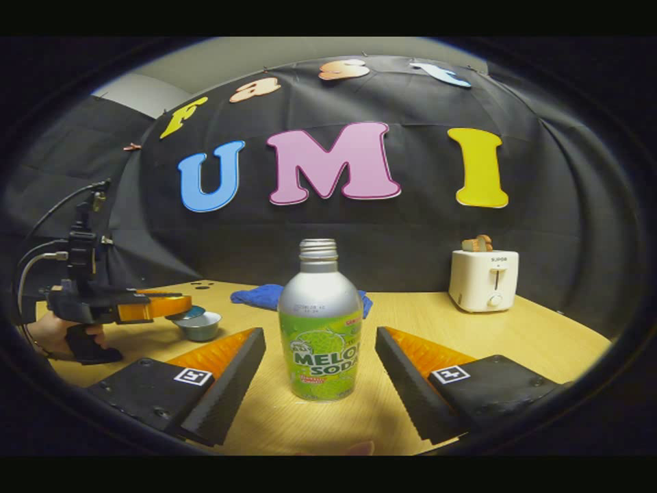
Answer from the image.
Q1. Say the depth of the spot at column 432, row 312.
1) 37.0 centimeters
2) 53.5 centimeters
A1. 1

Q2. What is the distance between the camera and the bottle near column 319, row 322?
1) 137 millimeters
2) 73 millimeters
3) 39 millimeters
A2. 1

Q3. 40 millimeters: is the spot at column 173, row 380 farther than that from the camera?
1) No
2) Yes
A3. 2

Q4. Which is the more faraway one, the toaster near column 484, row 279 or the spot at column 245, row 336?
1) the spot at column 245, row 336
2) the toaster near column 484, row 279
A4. 2

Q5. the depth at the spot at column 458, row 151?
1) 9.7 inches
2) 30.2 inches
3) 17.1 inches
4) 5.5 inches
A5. 3

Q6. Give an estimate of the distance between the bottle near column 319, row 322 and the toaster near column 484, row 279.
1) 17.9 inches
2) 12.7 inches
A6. 2

